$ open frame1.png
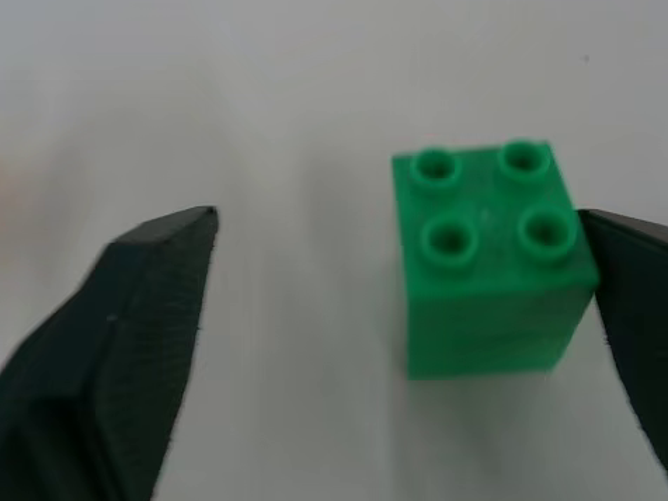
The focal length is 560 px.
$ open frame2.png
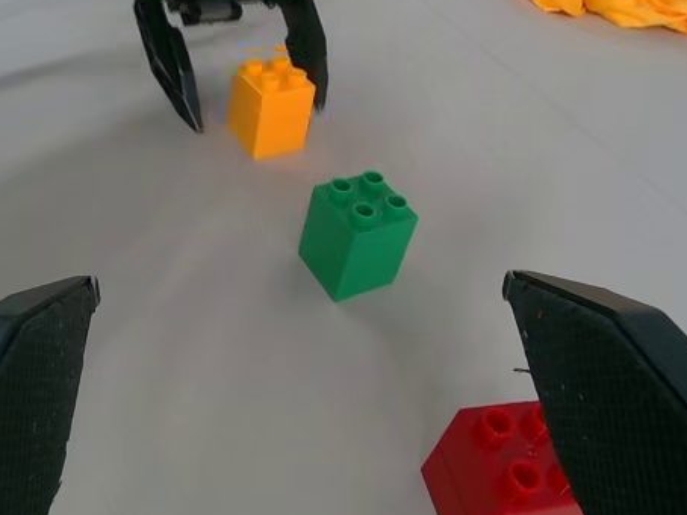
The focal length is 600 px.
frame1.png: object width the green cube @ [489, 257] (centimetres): 3
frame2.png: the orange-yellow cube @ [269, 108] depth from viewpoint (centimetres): 30
